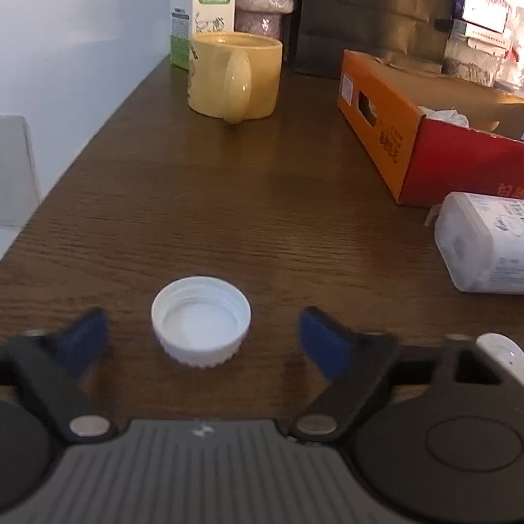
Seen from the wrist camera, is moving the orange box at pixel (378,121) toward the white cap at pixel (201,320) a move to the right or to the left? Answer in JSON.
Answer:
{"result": "left"}
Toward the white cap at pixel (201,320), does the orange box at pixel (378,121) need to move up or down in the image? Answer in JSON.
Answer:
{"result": "down"}
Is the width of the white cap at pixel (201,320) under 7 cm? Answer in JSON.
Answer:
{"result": true}
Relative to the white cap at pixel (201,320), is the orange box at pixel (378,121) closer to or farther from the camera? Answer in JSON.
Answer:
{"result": "farther"}
